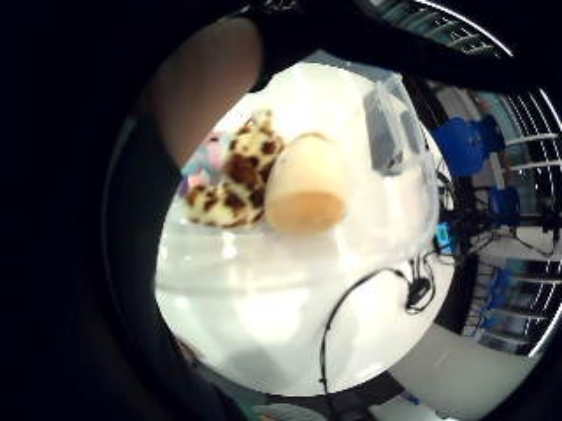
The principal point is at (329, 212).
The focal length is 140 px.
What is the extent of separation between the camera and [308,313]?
22.2 cm

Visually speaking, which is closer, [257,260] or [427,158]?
[427,158]

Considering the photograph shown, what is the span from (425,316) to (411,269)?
238mm

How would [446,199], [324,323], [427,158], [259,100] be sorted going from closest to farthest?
[427,158]
[259,100]
[324,323]
[446,199]

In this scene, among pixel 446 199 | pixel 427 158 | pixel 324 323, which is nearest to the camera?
pixel 427 158

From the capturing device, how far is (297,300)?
0.22 meters

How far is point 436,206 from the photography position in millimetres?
113

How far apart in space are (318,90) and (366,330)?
497 mm

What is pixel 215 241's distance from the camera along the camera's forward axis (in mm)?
186

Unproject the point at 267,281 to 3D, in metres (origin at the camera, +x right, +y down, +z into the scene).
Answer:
(-0.103, 0.116, 0.208)

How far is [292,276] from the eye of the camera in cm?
22.2

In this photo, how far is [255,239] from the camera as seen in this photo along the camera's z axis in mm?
209

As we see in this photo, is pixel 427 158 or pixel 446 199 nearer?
pixel 427 158

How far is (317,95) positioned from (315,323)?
40.5cm

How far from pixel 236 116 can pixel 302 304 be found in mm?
333

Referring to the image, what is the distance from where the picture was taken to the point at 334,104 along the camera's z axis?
184mm

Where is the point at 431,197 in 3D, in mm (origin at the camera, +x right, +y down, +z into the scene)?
(97, -14, 115)

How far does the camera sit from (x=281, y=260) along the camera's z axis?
8.63 inches

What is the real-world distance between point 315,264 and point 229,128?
0.852 ft

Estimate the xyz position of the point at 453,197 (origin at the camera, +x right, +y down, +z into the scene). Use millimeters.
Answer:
(421, -51, 363)

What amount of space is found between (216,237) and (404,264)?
394 millimetres

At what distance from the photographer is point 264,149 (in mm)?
166

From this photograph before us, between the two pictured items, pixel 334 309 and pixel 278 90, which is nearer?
pixel 278 90
